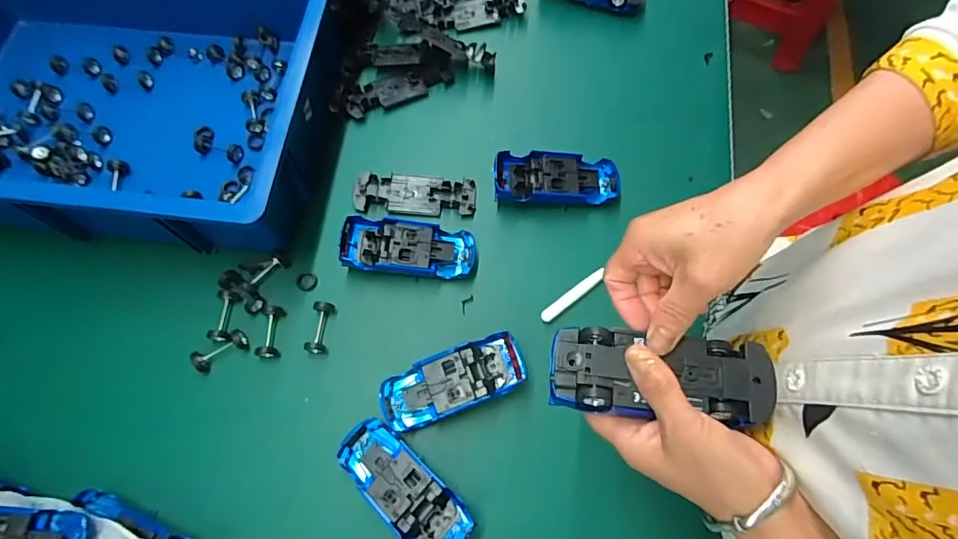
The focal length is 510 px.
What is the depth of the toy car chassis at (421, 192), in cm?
53.2
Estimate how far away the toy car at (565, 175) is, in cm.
52.1
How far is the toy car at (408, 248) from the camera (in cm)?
49.7
